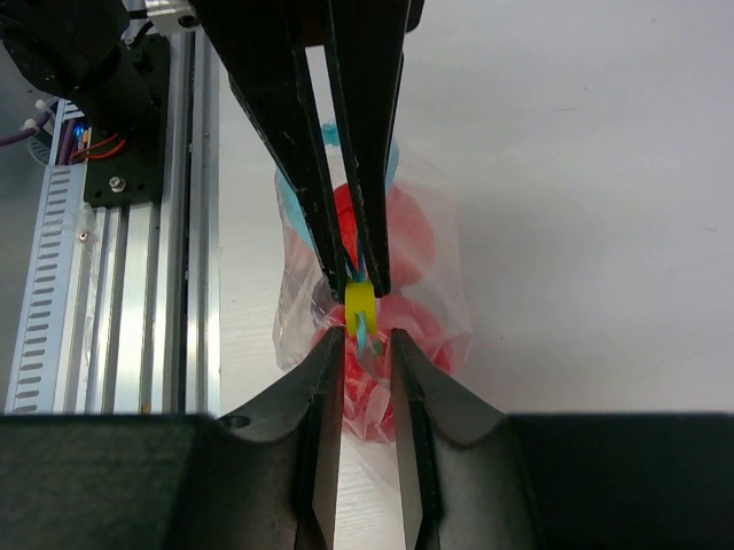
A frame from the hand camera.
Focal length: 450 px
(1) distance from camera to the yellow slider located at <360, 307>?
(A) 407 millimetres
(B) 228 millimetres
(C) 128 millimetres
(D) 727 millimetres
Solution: (C)
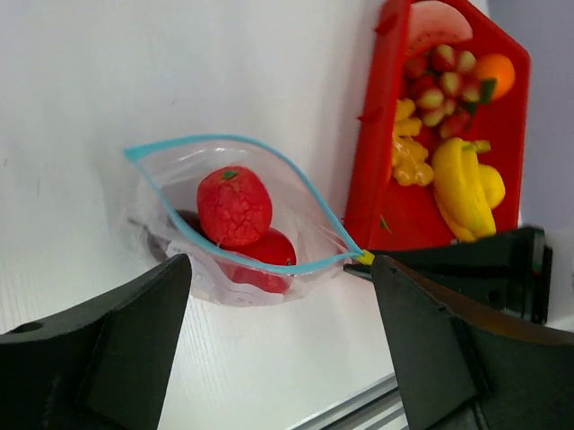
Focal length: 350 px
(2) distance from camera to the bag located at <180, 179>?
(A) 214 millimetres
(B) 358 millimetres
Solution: (B)
